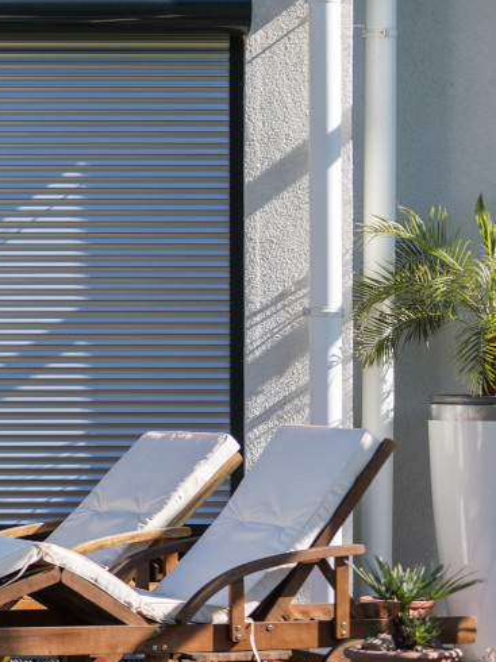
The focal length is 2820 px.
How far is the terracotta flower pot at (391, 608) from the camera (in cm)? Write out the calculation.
Opposite edges: (358, 607), (435, 613)
Real size: about 26.9 cm
Size in the image = sqrt((435 - 358)^2 + (613 - 607)^2) = 77 px
Distance from the camera = focal length * real size / size in the image = 2820 * 26.9 / 77 = 985.2 cm
